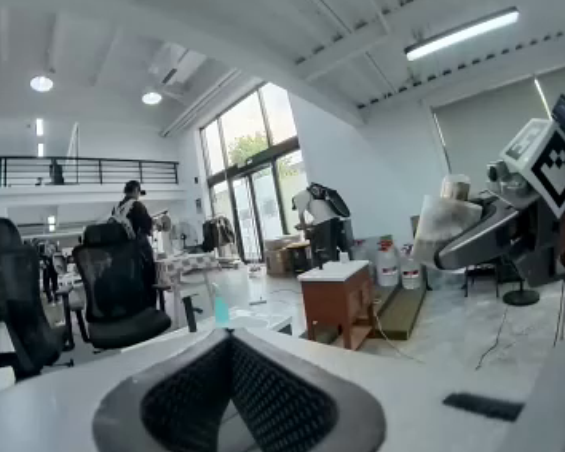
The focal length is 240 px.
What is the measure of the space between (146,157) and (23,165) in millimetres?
3604

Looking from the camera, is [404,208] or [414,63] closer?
[414,63]

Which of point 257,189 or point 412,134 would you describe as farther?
point 257,189

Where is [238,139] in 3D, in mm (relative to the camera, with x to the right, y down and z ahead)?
(-1120, -2323, 6148)

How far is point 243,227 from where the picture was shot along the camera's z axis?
6344 mm

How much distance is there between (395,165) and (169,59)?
517.0cm

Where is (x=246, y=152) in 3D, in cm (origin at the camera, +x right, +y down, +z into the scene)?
(-88.8, -191.1, 603.3)

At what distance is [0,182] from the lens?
334.8 cm

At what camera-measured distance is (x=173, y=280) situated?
7.701 ft

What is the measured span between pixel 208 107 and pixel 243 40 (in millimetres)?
4967

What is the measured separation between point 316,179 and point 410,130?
191.0 cm

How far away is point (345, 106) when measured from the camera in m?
3.47

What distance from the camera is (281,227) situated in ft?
18.63

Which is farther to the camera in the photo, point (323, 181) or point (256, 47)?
point (323, 181)

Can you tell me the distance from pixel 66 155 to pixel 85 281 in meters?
6.46

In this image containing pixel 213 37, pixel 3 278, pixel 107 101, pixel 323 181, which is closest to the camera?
pixel 3 278

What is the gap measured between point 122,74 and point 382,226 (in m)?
7.29

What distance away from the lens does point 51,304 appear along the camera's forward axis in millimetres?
3404

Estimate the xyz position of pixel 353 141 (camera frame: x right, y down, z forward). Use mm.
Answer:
(1326, -1511, 4299)

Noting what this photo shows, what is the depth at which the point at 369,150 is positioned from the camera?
4.16 metres

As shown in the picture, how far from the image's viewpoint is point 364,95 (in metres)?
3.56

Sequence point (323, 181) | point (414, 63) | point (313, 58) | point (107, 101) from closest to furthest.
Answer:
point (313, 58) → point (414, 63) → point (323, 181) → point (107, 101)

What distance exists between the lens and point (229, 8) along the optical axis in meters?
1.42
